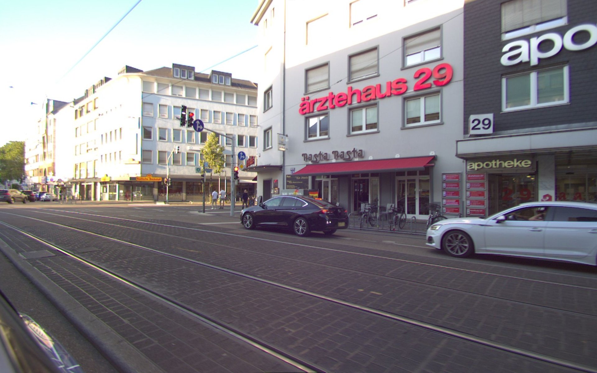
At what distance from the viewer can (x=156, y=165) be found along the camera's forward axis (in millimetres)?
41478

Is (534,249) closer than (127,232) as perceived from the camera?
Yes

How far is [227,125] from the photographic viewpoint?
45.6 meters

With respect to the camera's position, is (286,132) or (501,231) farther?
(286,132)

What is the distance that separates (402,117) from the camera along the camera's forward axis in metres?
16.2

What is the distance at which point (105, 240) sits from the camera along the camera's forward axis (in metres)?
9.01

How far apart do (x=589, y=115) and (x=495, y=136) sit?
3.22 m

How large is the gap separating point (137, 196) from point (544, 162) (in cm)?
4831

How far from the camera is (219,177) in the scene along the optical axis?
148 feet

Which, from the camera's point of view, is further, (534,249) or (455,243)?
(455,243)

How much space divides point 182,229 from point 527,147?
1332cm

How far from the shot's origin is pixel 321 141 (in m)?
19.6

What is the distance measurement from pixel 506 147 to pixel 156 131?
40173 millimetres

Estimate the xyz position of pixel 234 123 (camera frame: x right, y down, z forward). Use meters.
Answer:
(-8.79, -8.88, 46.07)

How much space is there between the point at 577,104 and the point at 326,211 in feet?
34.2

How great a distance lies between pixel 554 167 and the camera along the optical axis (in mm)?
12146

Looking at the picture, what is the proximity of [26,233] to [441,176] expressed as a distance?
16.9 metres

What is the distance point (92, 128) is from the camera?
4925 centimetres

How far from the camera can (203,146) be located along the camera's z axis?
145 feet

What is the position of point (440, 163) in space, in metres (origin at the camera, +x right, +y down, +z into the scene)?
(7.05, -1.06, 14.96)

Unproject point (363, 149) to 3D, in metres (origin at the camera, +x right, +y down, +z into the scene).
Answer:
(3.98, -1.97, 17.64)

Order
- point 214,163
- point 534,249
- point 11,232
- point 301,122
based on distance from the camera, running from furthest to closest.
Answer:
point 214,163
point 301,122
point 11,232
point 534,249

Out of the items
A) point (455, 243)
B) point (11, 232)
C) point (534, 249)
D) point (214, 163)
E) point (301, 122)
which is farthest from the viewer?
point (214, 163)
